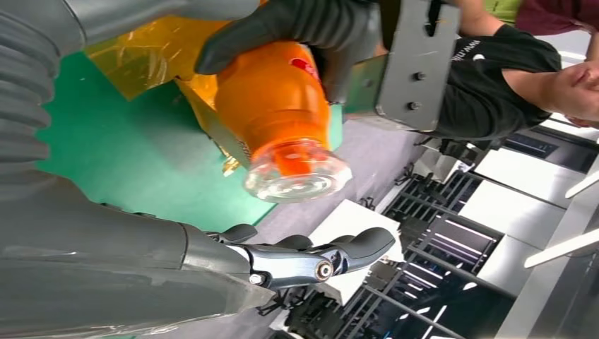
**How far into the scene is the spot at [184, 75], counting from the camera in cm? A rough figure will do. Leave out the unit.**
27

**In this picture, how far from the camera is the spot at [176, 79] in cm? A rough figure will do. Leave out the unit.**
25

**is the spot at [199, 34] further away than 10 centimetres from cam**
Yes.

